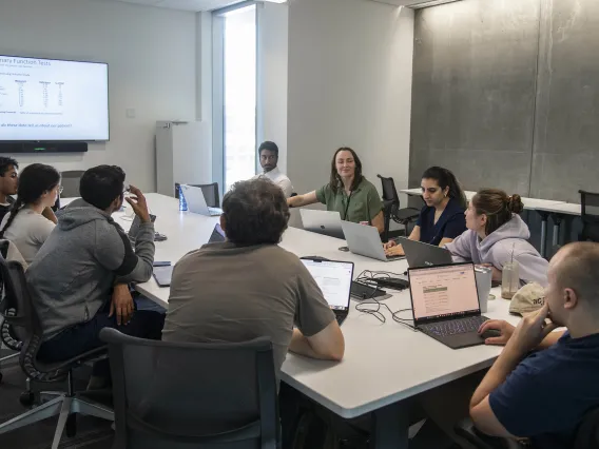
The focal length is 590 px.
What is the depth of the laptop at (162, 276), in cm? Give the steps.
Edge pixels: (163, 265), (163, 287)
True span: about 10.1 cm
Span in pixels = 287 - 265 = 22 px
Depth = focal length * true span / span in pixels = 590 * 10.1 / 22 = 270.9 cm
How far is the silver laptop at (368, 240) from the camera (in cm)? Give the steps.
Edge pixels: (341, 221), (389, 260)
True span: about 33.2 cm
Span in pixels = sqrt((389 - 341)^2 + (260 - 221)^2) = 62 px
Depth = focal length * true span / span in pixels = 590 * 33.2 / 62 = 315.9 cm
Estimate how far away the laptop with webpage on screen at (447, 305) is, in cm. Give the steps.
Edge pixels: (453, 262), (453, 349)
True span: about 31.5 cm
Span in pixels = 349 - 262 = 87 px
Depth = focal length * true span / span in pixels = 590 * 31.5 / 87 = 213.6 cm
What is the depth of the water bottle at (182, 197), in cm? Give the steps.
Edge pixels: (181, 184), (183, 211)
True span: about 22.3 cm
Span in pixels = sqrt((183 - 181)^2 + (211 - 184)^2) = 27 px
Depth = focal length * true span / span in pixels = 590 * 22.3 / 27 = 487.3 cm
